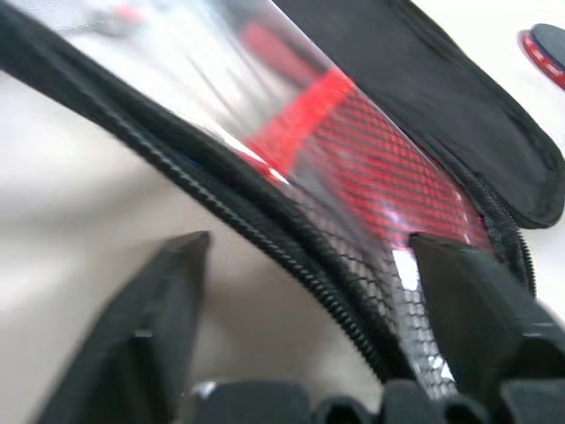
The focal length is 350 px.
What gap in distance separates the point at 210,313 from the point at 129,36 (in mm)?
111

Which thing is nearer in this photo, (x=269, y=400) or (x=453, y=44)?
(x=269, y=400)

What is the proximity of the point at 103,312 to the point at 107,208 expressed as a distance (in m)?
0.044

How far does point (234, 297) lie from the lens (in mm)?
97

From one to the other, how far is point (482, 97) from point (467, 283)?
0.698 feet

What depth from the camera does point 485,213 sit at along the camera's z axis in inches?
6.57

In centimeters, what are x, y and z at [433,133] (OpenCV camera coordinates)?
(8.4, -4.4, 19.2)

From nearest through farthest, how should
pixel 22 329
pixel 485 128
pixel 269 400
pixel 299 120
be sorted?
pixel 269 400, pixel 22 329, pixel 299 120, pixel 485 128

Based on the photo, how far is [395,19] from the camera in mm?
249

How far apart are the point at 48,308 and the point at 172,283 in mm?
39

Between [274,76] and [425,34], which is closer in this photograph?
[274,76]

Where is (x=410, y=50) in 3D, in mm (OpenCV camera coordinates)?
(88, -113, 239)

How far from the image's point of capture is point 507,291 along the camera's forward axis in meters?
0.066

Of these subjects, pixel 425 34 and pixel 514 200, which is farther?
pixel 425 34

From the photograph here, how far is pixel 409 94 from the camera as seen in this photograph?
0.686 feet

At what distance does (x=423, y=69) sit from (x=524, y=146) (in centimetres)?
8.2

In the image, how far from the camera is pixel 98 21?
13.1 centimetres

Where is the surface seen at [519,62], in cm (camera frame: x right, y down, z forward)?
(21.2, -13.6, 30.9)

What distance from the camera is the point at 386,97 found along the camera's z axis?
0.194 metres

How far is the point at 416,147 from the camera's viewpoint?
0.174 meters

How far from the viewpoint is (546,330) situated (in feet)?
0.202

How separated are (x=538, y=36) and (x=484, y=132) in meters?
0.227

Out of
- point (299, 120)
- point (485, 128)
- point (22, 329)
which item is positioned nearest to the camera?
point (22, 329)
